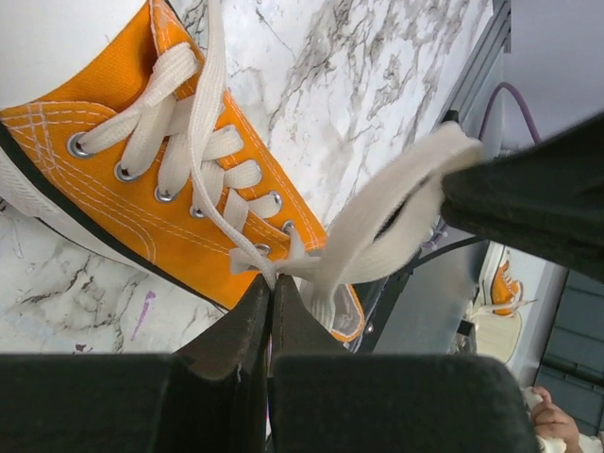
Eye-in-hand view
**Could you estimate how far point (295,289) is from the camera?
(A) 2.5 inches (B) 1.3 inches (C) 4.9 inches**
(C)

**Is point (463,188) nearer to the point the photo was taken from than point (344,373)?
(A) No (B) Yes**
(A)

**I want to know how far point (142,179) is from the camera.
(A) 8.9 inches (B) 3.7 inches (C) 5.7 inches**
(C)

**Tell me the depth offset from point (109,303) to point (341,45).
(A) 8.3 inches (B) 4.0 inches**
(B)

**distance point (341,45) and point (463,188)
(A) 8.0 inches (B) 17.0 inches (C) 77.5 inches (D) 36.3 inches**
(A)

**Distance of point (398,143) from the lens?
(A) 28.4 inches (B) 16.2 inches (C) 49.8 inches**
(B)

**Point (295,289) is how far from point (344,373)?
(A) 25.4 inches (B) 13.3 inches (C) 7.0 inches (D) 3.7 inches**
(D)

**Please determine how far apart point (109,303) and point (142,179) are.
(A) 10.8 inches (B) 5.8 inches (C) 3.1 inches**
(C)

